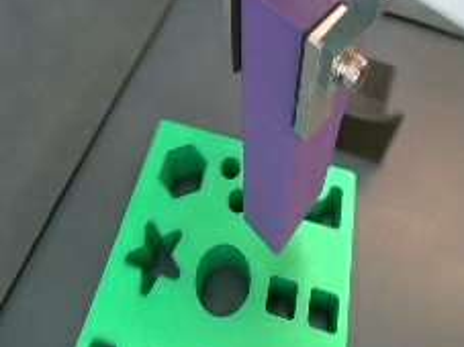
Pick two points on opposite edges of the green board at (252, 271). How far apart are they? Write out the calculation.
Physical size ≈ 23.1 cm
Edge pixels: (106, 264), (347, 277)
Size in the image = √((347 − 106)² + (277 − 264)²) = 241 px
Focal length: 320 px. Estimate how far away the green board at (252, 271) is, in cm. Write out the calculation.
Distance = focal length × physical size / size in the image = 320 × 23.1 / 241 = 30.7 cm
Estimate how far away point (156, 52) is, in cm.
49.5
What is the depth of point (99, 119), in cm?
42.8
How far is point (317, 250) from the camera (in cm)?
31.8
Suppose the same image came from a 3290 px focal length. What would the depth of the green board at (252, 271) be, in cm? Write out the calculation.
Distance = focal length × physical size / size in the image = 3290 × 23.1 / 241 = 315.3 cm
